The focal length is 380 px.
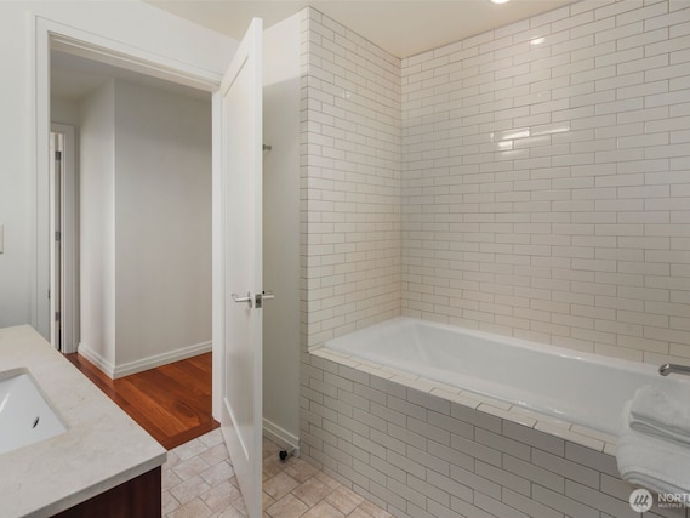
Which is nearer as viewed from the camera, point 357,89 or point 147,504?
point 147,504

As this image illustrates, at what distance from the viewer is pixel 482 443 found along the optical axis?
1.43 meters

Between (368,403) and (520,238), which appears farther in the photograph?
(520,238)

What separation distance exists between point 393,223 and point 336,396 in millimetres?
1261

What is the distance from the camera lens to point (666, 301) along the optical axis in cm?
176

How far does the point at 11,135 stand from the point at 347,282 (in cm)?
170

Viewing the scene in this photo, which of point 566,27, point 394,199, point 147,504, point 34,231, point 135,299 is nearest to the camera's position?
point 147,504

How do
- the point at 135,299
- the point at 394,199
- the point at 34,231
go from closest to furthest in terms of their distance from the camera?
the point at 34,231
the point at 394,199
the point at 135,299

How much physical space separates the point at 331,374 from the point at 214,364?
3.16 feet

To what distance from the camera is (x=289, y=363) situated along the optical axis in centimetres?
222

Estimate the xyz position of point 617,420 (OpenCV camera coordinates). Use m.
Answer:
(0.96, 0.57, 1.31)

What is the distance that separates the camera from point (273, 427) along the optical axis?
2318mm

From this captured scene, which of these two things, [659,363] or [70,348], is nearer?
[659,363]

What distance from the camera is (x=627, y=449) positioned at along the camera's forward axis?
0.98 metres

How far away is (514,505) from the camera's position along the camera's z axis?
4.44 feet

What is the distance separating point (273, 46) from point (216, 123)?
0.57 metres

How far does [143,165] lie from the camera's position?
3.27m

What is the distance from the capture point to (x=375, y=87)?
247cm

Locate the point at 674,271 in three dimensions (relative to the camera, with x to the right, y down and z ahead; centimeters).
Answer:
(154, 6, 173)

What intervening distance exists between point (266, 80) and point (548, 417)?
226 cm

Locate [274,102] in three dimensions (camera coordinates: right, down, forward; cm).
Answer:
(-42, -93, 225)

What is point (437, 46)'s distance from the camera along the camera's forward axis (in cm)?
247

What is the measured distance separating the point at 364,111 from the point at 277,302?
1319mm
